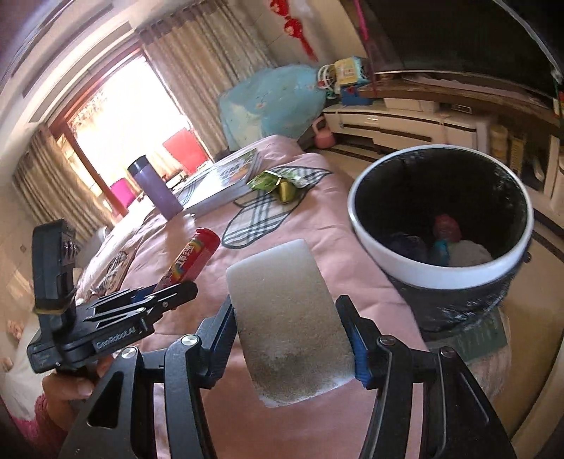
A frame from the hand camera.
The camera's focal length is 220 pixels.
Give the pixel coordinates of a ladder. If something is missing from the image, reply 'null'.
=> null
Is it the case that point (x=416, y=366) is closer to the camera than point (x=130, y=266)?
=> Yes.
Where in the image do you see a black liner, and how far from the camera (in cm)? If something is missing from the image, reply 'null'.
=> (x=447, y=308), 12.8 cm
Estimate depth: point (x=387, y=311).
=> About 13.6 cm.
